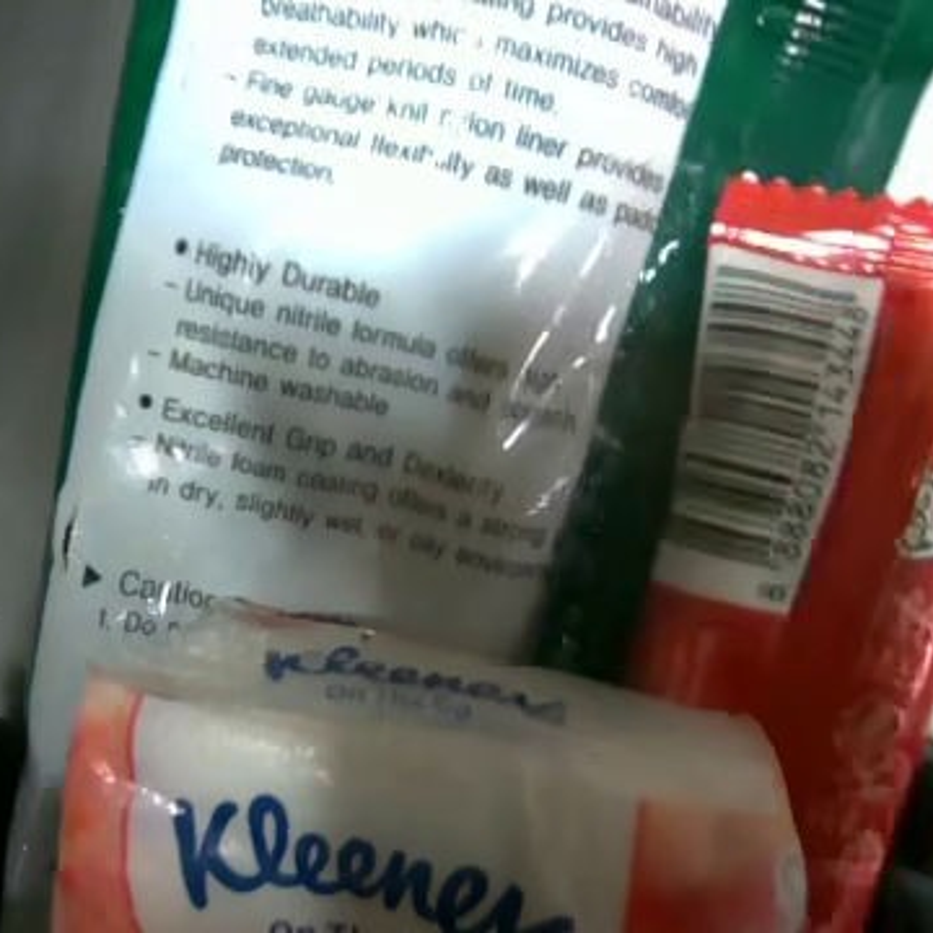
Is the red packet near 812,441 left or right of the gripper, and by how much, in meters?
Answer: To line the gripper up with the red packet near 812,441, it needs to move 0.03 m right.
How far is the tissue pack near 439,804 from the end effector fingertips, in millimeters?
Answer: The gap between the jaw tips and the tissue pack near 439,804 is about 40 mm.
